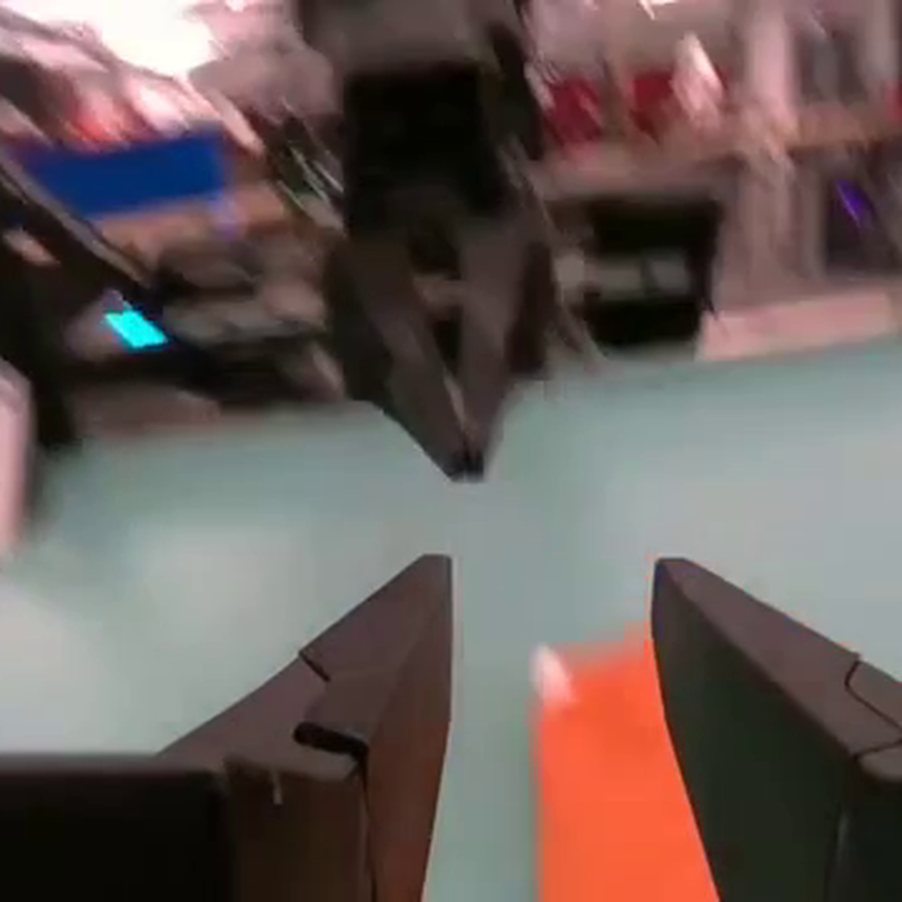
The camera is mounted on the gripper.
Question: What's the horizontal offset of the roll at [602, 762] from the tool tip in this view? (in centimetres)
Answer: Right 4.0cm.

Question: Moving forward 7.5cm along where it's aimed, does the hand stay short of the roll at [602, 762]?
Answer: Yes.

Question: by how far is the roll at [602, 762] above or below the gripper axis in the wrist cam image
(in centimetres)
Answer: Down 16.6cm.

